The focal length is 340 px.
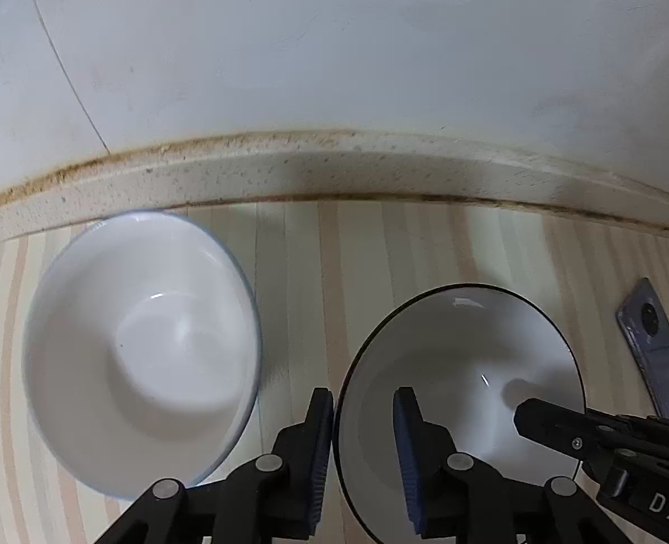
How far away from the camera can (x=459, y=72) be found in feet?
0.507

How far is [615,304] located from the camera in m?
0.208

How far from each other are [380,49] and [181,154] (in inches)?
5.03

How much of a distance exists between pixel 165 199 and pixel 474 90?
0.206 metres

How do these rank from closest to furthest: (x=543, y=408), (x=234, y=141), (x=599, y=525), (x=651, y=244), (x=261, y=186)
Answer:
(x=599, y=525) < (x=543, y=408) < (x=234, y=141) < (x=261, y=186) < (x=651, y=244)

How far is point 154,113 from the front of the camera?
6.65 inches

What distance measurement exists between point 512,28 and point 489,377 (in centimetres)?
17.0

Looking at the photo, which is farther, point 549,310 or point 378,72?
point 549,310

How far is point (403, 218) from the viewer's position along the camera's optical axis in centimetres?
21.6

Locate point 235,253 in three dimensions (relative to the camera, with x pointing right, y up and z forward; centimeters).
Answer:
(-5.9, 1.1, 19.8)

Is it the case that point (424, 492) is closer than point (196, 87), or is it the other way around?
point (424, 492)

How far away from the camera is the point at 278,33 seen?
0.134 m

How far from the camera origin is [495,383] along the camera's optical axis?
12.5 cm

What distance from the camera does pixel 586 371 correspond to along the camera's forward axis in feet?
0.606

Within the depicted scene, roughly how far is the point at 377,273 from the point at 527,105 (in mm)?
144

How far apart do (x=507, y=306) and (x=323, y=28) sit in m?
0.149

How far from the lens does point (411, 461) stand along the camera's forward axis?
0.241 ft

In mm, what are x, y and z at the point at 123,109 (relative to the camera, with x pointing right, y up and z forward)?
(-127, 100, 160)

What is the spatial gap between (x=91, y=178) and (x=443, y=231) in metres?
0.239

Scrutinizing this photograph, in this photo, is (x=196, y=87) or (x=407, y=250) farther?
(x=407, y=250)

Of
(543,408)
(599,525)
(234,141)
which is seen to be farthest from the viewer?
(234,141)

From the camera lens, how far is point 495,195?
0.228 meters

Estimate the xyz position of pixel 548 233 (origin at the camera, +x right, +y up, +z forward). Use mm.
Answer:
(163, 33, 225)
